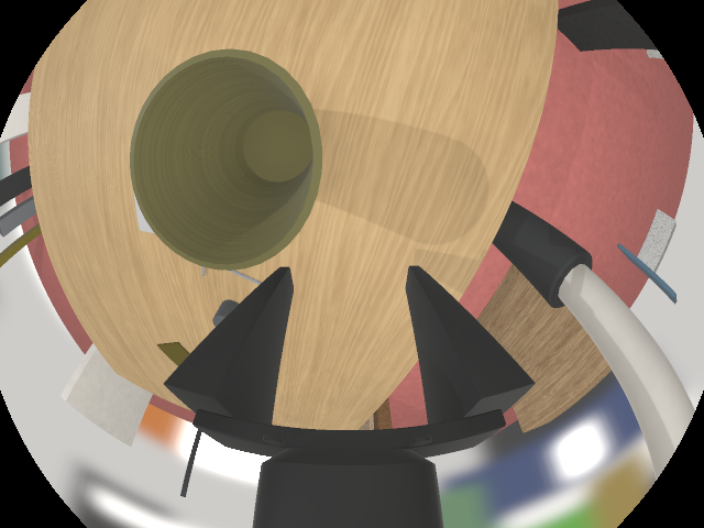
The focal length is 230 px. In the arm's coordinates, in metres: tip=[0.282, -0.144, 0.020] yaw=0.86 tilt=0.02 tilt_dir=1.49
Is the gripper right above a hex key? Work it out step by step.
Hex key: pixel (238, 274)
Spot straight below the gripper: (348, 223)
Offset right in the image ≈ -0.108 m
Offset up in the image ≈ -0.047 m
Image right, in the arm's axes = (cos(yaw), sin(yaw)) = (cos(0.86), sin(0.86)) = (0.652, 0.758)
Image up, in the arm's axes = (-sin(yaw), cos(yaw)) = (-0.758, 0.652)
Move = offset right × image right + offset up × image up = -0.108 × (0.652, 0.758) + (-0.047) × (-0.758, 0.652) = (-0.035, -0.113) m
New position = tip + move = (0.282, -0.144) + (-0.035, -0.113) = (0.247, -0.257) m
Length of the move = √((-0.035)² + (-0.113)²) = 0.118 m
Lined up (within 0.02 m)? 0.118 ≥ 0.02, so no
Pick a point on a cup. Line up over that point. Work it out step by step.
Cup: pixel (227, 160)
Spot straight below the gripper: (348, 223)
Offset right in the image ≈ -0.081 m
Offset up in the image ≈ 0.062 m
Image right, in the arm's axes = (cos(yaw), sin(yaw)) = (cos(0.86), sin(0.86)) = (0.652, 0.758)
Image up, in the arm's axes = (-sin(yaw), cos(yaw)) = (-0.758, 0.652)
Move = offset right × image right + offset up × image up = -0.081 × (0.652, 0.758) + 0.062 × (-0.758, 0.652) = (-0.100, -0.021) m
New position = tip + move = (0.282, -0.144) + (-0.100, -0.021) = (0.182, -0.165) m
Length of the move = √((-0.100)² + (-0.021)²) = 0.102 m
Lined up before the move (within 0.02 m)? 0.102 ≥ 0.02, so no
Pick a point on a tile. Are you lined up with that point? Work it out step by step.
Tile: pixel (174, 352)
Spot straight below the gripper: (348, 223)
Offset right in the image ≈ -0.293 m
Offset up in the image ≈ -0.205 m
Image right, in the arm's axes = (cos(yaw), sin(yaw)) = (cos(0.86), sin(0.86)) = (0.652, 0.758)
Image up, in the arm's axes = (-sin(yaw), cos(yaw)) = (-0.758, 0.652)
Move = offset right × image right + offset up × image up = -0.293 × (0.652, 0.758) + (-0.205) × (-0.758, 0.652) = (-0.036, -0.356) m
New position = tip + move = (0.282, -0.144) + (-0.036, -0.356) = (0.246, -0.500) m
Length of the move = √((-0.036)² + (-0.356)²) = 0.358 m
Lined up (within 0.02 m)? 0.358 ≥ 0.02, so no
